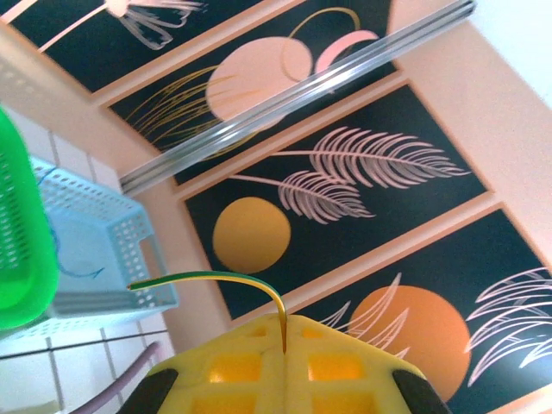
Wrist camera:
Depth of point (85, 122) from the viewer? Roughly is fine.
approx. 64 cm
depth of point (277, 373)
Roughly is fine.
approx. 6 cm
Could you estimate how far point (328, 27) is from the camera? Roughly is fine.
approx. 70 cm
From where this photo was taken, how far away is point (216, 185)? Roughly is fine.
approx. 83 cm
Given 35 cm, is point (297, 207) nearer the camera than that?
no
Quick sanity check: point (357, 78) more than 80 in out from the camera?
no
